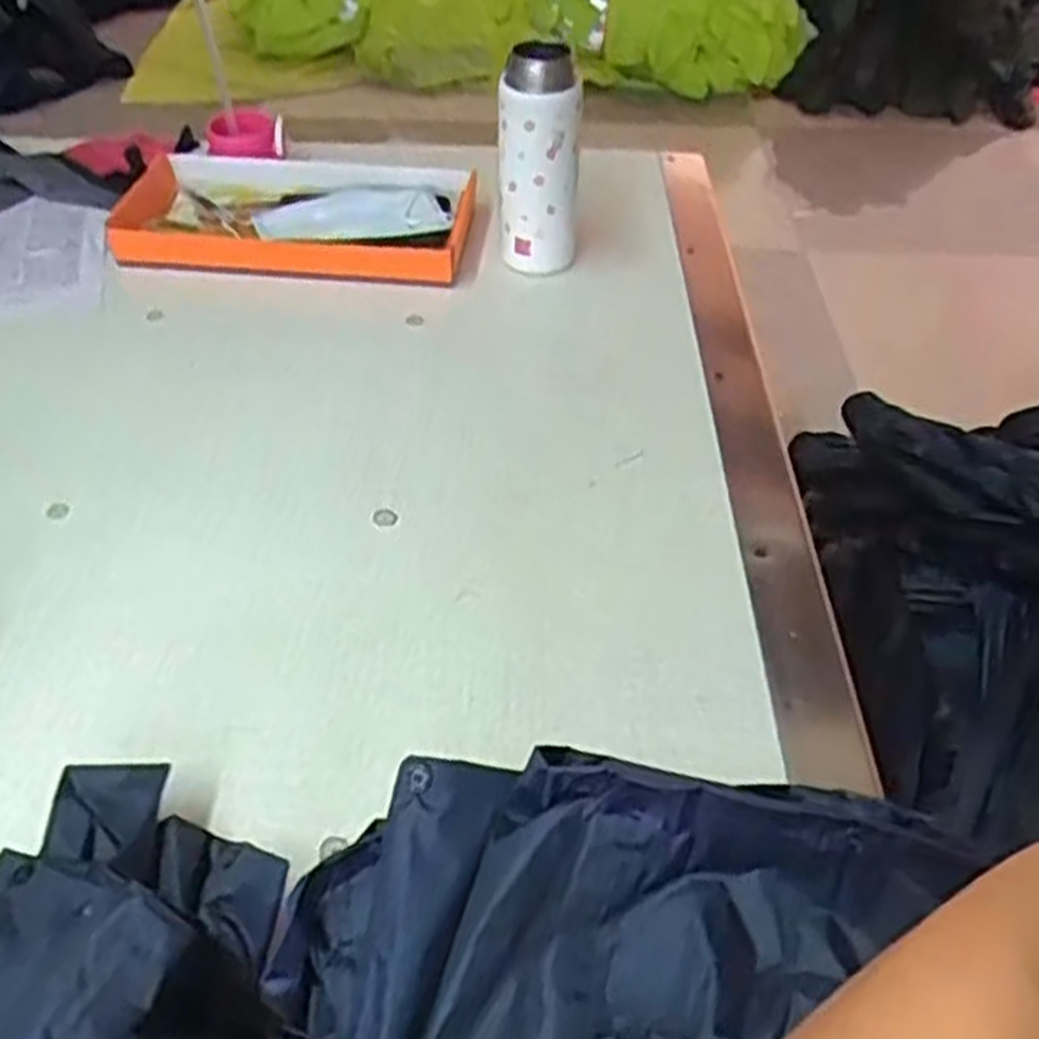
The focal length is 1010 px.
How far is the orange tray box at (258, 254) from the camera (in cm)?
96.8
